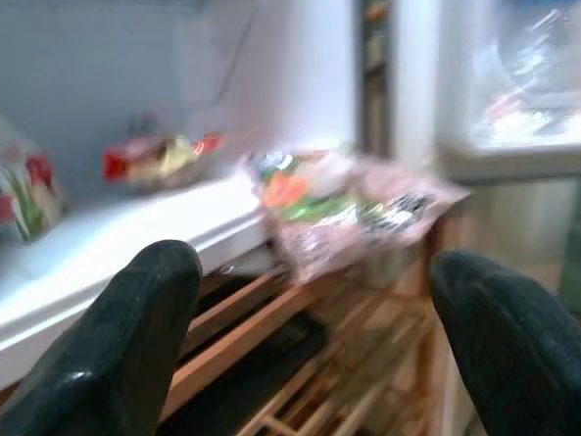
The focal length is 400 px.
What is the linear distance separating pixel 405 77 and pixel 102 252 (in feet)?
0.998

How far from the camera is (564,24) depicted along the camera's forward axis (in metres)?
0.304

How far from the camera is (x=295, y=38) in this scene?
43.0cm

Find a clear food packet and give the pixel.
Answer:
(347, 203)

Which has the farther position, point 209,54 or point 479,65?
point 209,54

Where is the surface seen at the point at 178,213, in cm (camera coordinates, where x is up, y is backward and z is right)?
(0.4, -32.3, -9.2)

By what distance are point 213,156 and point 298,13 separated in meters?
0.181

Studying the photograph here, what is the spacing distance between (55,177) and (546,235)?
0.973 metres

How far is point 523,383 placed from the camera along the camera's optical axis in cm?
6.3

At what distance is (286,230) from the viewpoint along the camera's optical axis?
29.6 cm

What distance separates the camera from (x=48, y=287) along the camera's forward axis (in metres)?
0.228

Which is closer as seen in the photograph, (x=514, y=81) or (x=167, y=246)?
(x=167, y=246)

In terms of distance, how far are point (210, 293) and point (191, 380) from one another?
0.294 ft

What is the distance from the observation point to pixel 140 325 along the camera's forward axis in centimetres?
6.4

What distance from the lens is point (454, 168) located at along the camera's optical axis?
0.369m

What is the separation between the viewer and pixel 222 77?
50.6 cm

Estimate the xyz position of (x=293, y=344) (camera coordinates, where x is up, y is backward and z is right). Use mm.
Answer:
(-148, -460, 3)

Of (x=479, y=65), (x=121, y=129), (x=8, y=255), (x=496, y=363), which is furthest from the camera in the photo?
(x=121, y=129)
